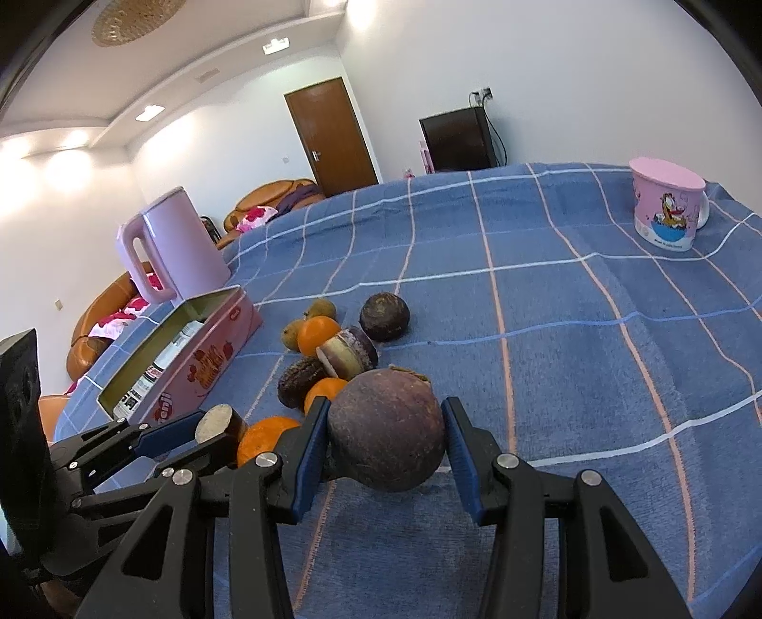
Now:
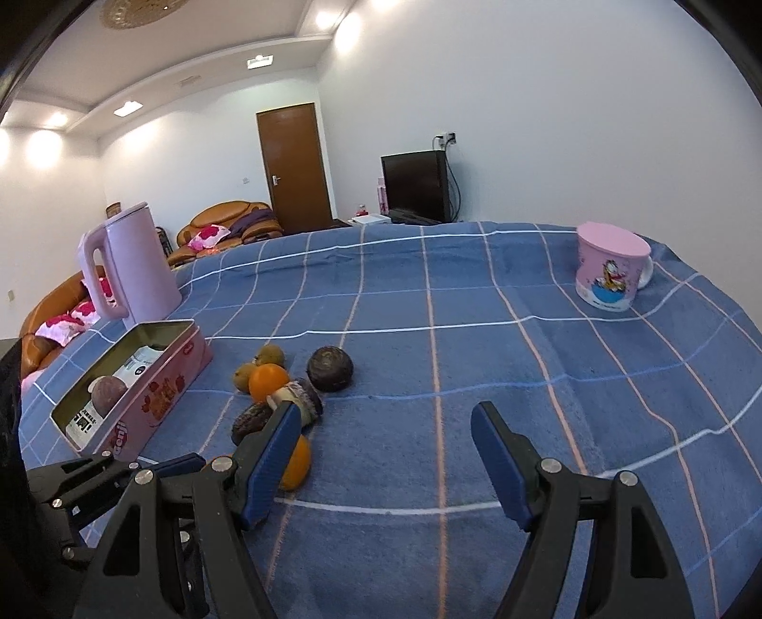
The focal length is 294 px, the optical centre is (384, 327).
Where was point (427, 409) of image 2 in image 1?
[493, 352]
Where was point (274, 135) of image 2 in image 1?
[307, 113]
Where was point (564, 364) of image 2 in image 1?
[634, 302]
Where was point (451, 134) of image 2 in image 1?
[487, 90]
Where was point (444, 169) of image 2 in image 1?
[485, 125]
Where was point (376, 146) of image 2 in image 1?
[412, 111]
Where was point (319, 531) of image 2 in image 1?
[371, 495]
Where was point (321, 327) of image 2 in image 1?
[374, 278]
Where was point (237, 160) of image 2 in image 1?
[274, 142]
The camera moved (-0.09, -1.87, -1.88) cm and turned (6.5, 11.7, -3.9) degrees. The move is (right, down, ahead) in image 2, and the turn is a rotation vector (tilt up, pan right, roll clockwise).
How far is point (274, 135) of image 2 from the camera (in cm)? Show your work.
Match in image 1: (307, 113)
Lens distortion: too large to triangulate
Estimated depth ≈ 334.5 cm
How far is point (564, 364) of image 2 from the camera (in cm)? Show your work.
Match in image 1: (634, 302)
Lens distortion: too large to triangulate
Estimated depth ≈ 21.4 cm
